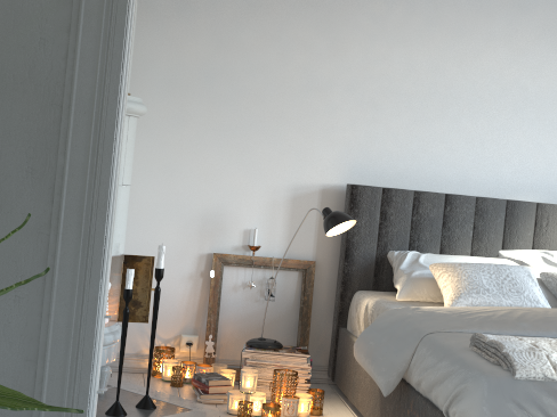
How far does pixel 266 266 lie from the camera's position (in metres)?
5.20

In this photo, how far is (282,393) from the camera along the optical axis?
4.52 metres

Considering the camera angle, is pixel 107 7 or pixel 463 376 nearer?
pixel 107 7

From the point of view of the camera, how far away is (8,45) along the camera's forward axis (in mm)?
1375

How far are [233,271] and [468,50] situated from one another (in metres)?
1.70

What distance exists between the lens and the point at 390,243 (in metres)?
5.14

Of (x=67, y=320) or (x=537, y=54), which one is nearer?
(x=67, y=320)

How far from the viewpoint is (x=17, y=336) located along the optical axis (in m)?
1.40

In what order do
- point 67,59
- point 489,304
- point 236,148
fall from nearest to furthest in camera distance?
point 67,59, point 489,304, point 236,148

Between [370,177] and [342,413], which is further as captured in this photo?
[370,177]

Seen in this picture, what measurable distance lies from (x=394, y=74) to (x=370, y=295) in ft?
3.93

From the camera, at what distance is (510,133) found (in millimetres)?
5377

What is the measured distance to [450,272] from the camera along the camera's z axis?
4.61m

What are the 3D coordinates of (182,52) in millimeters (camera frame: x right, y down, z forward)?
(-483, -784, 5106)

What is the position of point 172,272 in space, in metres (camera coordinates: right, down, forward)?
(-0.53, 0.32, 5.16)

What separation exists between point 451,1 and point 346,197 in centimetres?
119

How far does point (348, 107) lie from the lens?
5242mm

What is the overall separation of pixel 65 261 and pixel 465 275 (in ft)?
11.1

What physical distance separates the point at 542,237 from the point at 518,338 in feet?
6.29

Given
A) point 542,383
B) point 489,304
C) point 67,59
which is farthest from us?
point 489,304

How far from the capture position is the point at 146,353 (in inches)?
203

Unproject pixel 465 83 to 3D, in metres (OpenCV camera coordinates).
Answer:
(0.99, -0.67, 5.32)

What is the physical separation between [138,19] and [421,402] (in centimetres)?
247
